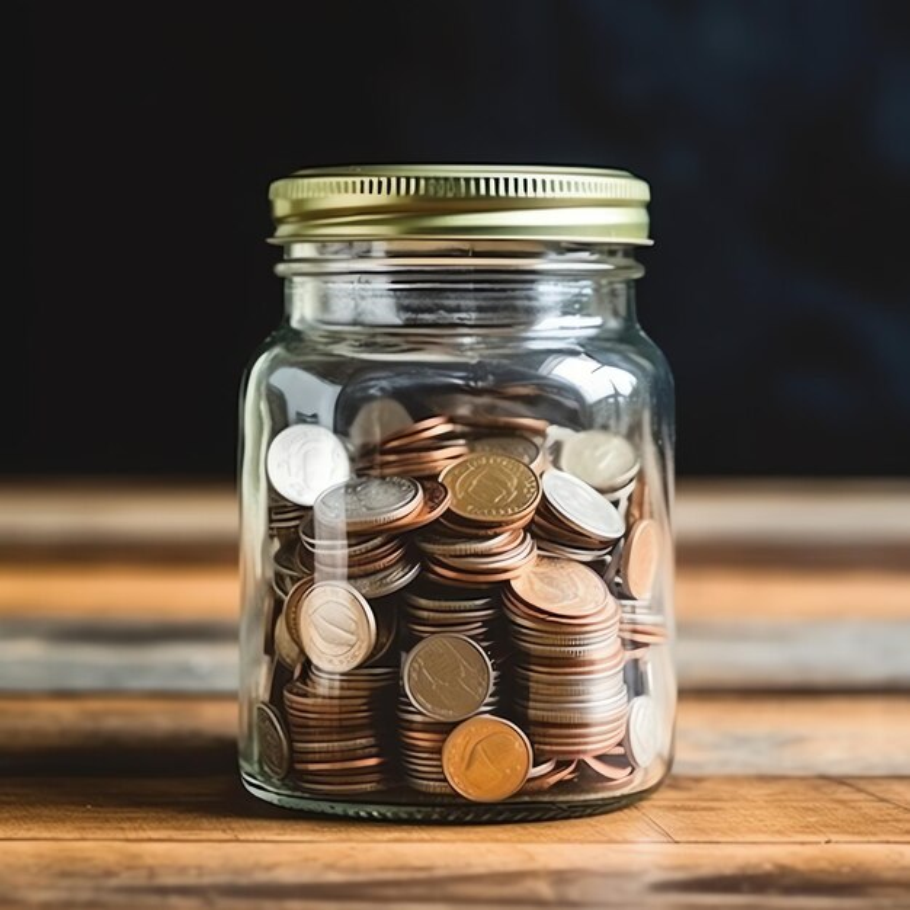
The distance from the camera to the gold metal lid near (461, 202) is 24 in.
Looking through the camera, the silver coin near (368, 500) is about 24 in away.
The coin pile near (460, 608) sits 24 in from the camera.
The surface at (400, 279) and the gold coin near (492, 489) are 2 in apart.
